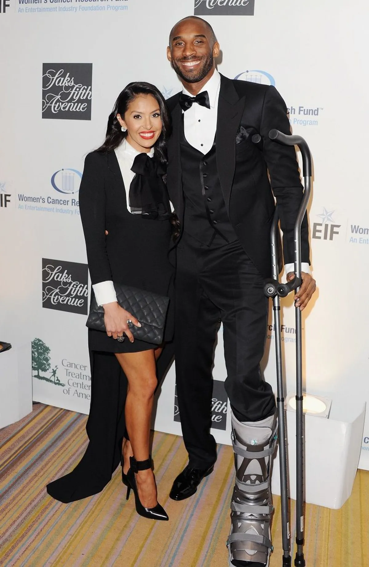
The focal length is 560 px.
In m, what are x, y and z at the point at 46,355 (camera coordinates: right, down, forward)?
(-0.83, 0.44, 3.42)

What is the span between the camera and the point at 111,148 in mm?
2260

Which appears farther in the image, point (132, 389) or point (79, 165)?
point (79, 165)

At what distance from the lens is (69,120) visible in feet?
9.87

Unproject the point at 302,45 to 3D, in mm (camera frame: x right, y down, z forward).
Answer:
(529, -1064, 2525)

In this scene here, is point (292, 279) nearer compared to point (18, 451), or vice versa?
point (292, 279)

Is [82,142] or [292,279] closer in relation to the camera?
[292,279]

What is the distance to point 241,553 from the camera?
86.8 inches

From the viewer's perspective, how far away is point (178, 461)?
2.96 metres

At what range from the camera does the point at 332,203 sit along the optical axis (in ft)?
8.70

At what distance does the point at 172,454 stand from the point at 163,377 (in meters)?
0.41

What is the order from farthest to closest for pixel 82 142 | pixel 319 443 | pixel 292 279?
pixel 82 142 → pixel 319 443 → pixel 292 279

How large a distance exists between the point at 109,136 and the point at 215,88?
47 cm

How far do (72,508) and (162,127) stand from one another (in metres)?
1.72

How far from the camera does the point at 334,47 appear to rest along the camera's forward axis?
2482 mm

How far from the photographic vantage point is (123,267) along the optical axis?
231 cm

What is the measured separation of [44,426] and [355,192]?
2.13 meters

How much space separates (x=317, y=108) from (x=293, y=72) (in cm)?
20

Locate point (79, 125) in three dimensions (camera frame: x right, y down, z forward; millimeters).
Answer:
(-556, -839, 3000)

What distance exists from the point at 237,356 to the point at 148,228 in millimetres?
633

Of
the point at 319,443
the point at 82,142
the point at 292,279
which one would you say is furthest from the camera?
the point at 82,142

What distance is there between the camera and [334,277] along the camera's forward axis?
273 cm

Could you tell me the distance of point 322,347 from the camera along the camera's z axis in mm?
2820
